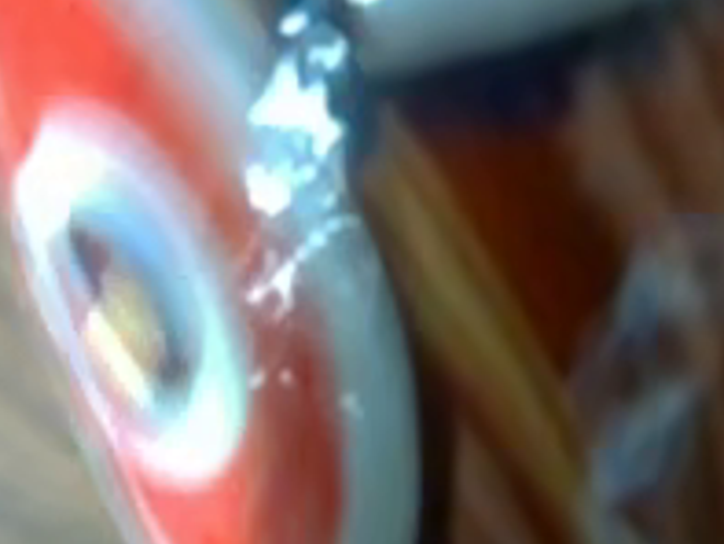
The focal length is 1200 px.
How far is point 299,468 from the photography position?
5.1 centimetres

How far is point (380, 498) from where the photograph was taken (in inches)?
1.97

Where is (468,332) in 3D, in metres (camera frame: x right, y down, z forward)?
(0.004, 0.002, 0.047)

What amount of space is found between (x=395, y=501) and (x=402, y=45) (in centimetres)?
1.9

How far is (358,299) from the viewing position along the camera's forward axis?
0.048 metres

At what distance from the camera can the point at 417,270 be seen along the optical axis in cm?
4.7

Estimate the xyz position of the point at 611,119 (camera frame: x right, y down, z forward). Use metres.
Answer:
(0.009, -0.006, 0.045)

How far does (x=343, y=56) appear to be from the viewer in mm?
45

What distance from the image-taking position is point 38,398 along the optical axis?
103mm

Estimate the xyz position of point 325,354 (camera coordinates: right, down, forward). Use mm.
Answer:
(-1, 3, 49)

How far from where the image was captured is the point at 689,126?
0.046 meters

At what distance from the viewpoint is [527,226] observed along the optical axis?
0.152 feet

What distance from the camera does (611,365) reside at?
0.049 meters
